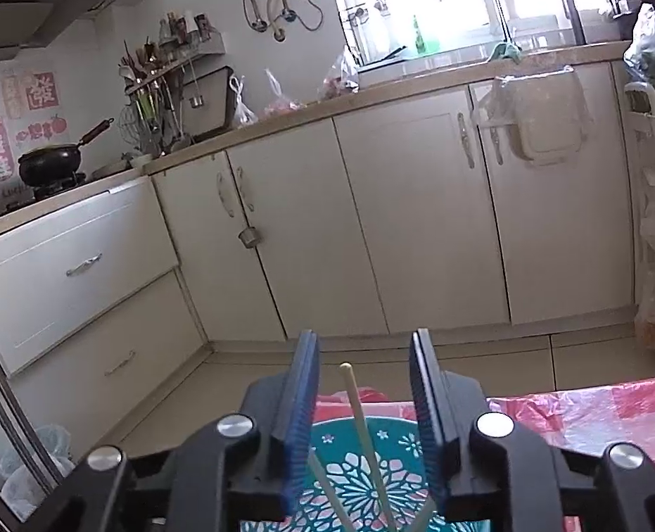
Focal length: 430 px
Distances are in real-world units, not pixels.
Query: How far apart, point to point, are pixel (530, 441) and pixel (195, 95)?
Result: 190.2 centimetres
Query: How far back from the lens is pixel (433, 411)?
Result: 8.6 centimetres
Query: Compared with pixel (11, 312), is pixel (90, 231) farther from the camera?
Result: yep
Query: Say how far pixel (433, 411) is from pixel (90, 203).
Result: 132.4 centimetres
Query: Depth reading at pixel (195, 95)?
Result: 170.3 centimetres
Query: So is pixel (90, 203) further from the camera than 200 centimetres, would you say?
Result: nope
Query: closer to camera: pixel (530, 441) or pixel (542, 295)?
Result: pixel (530, 441)
